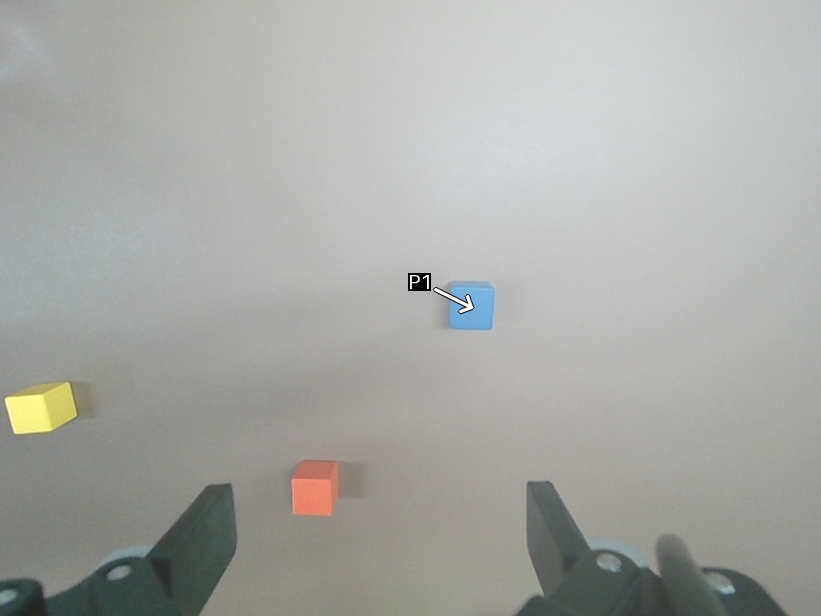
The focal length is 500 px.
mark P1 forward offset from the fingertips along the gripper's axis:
40cm.
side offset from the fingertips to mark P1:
Right 8cm.
